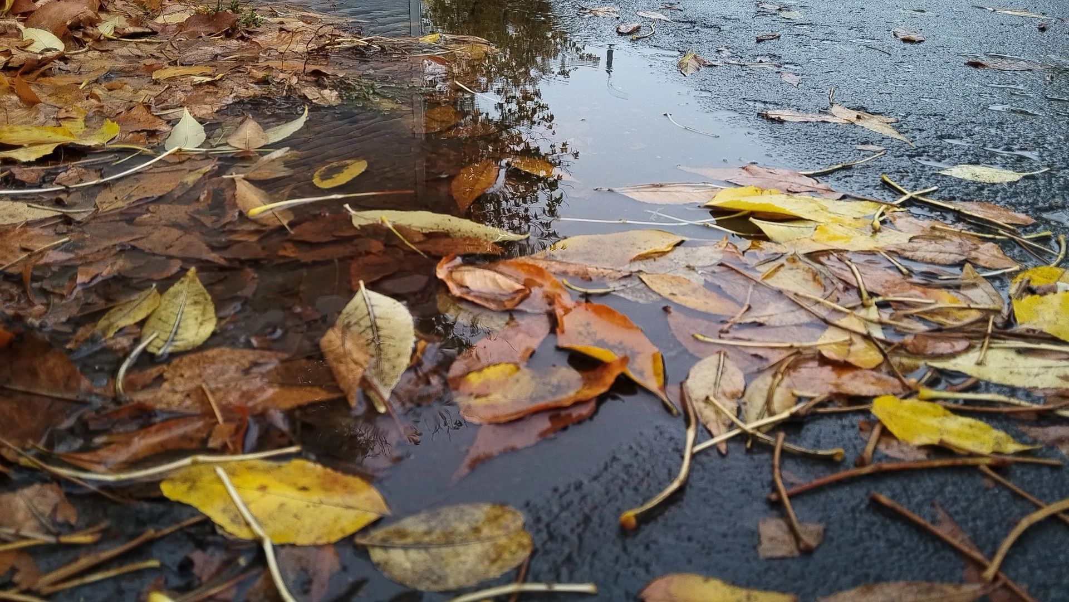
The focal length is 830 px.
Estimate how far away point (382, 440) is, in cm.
32.3
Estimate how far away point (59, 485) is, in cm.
29.6
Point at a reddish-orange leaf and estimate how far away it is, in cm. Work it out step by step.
Position in the image: (529, 390)
Opposite edges: (456, 401), (623, 370)
Size in pixels = sqrt((623 - 456)**2 + (401 - 370)**2) = 170 px
Physical size ~ 7.0 cm
Depth = focal length * physical size / size in pixels = 830 * 7.0 / 170 = 34.2 cm
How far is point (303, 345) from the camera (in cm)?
36.7
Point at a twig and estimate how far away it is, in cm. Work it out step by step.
Position in the image: (895, 469)
Opposite edges: (769, 497), (1019, 459)
Size in pixels = sqrt((1019 - 769)**2 + (497 - 459)**2) = 253 px
Physical size ~ 9.6 cm
Depth = focal length * physical size / size in pixels = 830 * 9.6 / 253 = 31.5 cm
